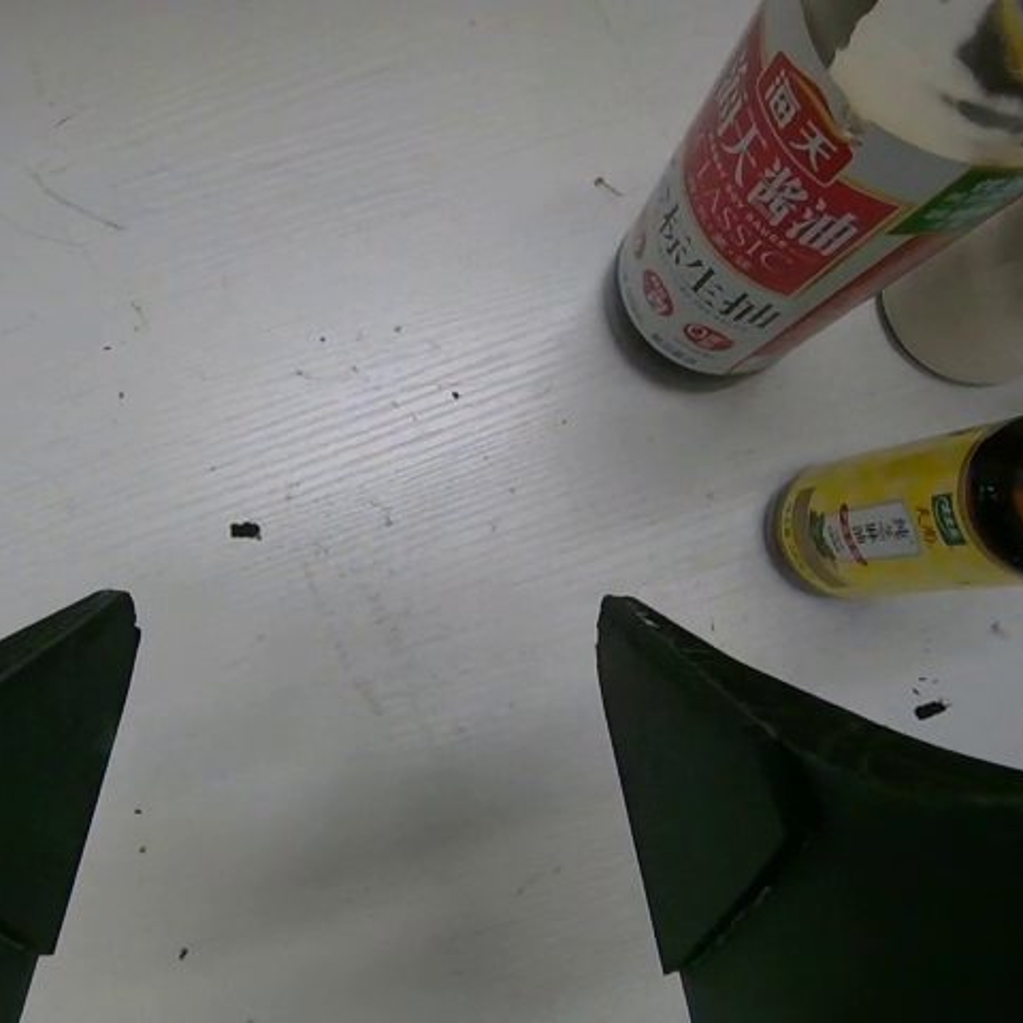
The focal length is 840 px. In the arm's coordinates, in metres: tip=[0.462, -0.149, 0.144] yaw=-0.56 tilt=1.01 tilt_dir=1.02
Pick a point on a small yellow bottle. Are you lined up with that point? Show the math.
Small yellow bottle: pixel (983, 506)
Going straight down, the gripper lands at: (380, 620)
Offset right in the image ≈ 0.132 m
Offset up in the image ≈ 0.025 m
Image right, in the arm's axes = (cos(yaw), sin(yaw)) = (cos(-0.56), sin(-0.56)) = (0.847, -0.531)
Image up, in the arm's axes = (-sin(yaw), cos(yaw)) = (0.531, 0.847)
Move = offset right · image right + offset up · image up = 0.132 · (0.847, -0.531) + 0.025 · (0.531, 0.847) = (0.125, -0.049) m
New position = tip + move = (0.462, -0.149) + (0.125, -0.049) = (0.587, -0.198) m
Distance to move = √(0.125² + (-0.049)²) = 0.134 m
Lined up (within 0.02 m)? 0.134 ≥ 0.02, so no
